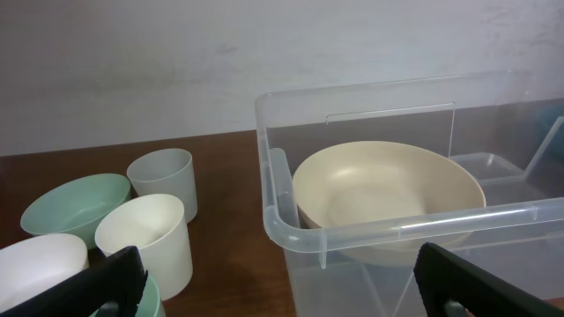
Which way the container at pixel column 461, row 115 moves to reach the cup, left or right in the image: left.
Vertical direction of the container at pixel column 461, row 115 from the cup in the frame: up
